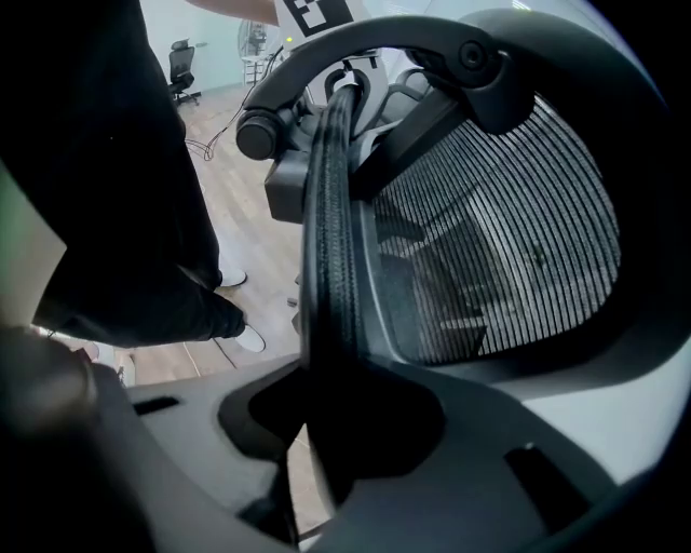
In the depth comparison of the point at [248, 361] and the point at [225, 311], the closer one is the point at [225, 311].
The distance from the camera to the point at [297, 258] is 1109 mm.
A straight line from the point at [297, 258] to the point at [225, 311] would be 589 mm long.
